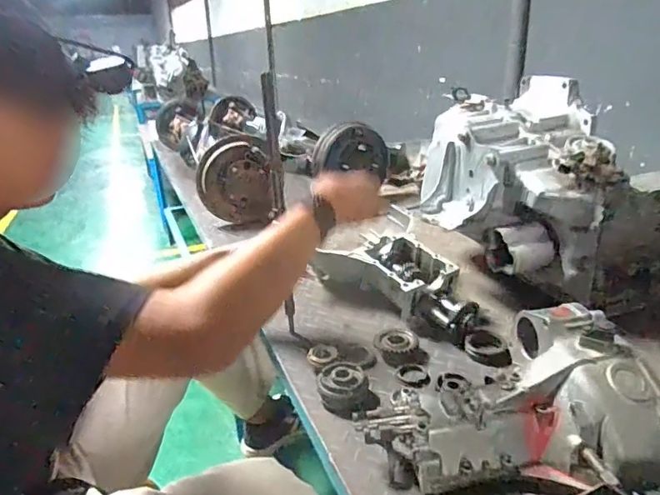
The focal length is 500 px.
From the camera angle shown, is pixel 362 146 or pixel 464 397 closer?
pixel 464 397

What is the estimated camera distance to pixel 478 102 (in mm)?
1121

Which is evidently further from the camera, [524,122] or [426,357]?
[524,122]

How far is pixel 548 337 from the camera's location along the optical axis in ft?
2.273

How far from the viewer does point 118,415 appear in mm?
845

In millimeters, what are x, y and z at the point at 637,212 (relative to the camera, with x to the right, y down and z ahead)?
(564, -65, 916)

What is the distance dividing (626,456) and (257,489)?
42.3 cm

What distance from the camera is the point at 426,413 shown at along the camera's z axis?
63.2 cm

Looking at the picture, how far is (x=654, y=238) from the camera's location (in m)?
0.938

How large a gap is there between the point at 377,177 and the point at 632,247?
0.877 metres

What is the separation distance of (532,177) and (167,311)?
71.5 centimetres

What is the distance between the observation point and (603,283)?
92.3 cm

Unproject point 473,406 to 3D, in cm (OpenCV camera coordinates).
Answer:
(18.6, 20.5, 64.6)

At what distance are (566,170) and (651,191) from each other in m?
0.178

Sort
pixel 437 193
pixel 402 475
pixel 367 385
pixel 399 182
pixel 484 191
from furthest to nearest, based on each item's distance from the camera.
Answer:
pixel 399 182 → pixel 437 193 → pixel 484 191 → pixel 367 385 → pixel 402 475

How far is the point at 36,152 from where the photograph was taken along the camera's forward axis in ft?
2.050

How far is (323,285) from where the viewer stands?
115.8 centimetres

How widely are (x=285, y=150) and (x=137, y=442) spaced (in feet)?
4.532

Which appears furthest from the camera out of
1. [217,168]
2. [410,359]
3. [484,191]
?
[217,168]

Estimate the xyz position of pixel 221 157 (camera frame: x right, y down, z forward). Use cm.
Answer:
(-31.5, -25.9, 144.8)

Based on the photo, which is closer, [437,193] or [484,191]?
[484,191]

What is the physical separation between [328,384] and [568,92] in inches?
31.36

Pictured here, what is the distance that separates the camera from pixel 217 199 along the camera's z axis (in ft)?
4.861
